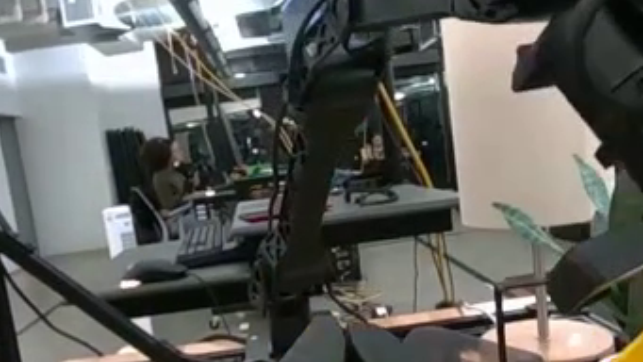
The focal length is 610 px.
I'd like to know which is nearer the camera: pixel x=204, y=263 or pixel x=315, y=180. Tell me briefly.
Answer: Going with pixel x=315, y=180.
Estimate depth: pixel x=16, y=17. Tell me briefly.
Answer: Approximately 4.35 m.
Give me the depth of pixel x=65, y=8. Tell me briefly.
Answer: Maybe 4.41 m.
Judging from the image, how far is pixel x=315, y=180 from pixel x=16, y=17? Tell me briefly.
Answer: Straight line: 4.45 m.
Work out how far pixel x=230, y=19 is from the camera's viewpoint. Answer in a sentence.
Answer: The depth is 4.37 m.
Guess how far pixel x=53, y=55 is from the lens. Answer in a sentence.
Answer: It's about 4.46 m away.
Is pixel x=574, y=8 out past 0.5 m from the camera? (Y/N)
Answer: N
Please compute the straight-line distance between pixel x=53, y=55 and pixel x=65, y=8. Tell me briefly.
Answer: 0.35 m or so.
